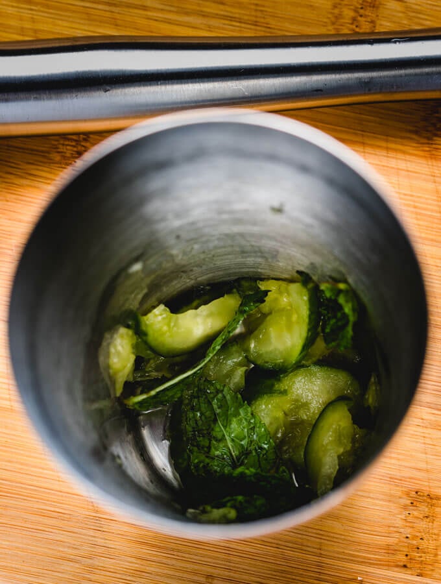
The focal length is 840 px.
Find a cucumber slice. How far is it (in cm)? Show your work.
Location: (300, 405)
Opposite edges: (270, 433), (343, 370)
Span in pixels = sqrt((343 - 270)^2 + (433 - 370)^2) = 96 px
Physical span ≈ 2.4 cm
Distance from the camera = focal length * physical span / span in pixels = 840 * 2.4 / 96 = 21.0 cm
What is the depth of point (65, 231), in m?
0.169
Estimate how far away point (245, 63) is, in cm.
23.4
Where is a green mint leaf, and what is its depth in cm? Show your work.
Location: (211, 352)
Opposite edges: (135, 409), (266, 292)
Span in pixels = sqrt((266 - 135)^2 + (409 - 292)^2) = 176 px
Physical span ≈ 4.2 cm
Distance from the camera = focal length * physical span / span in pixels = 840 * 4.2 / 176 = 20.0 cm
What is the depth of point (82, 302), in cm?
17.6
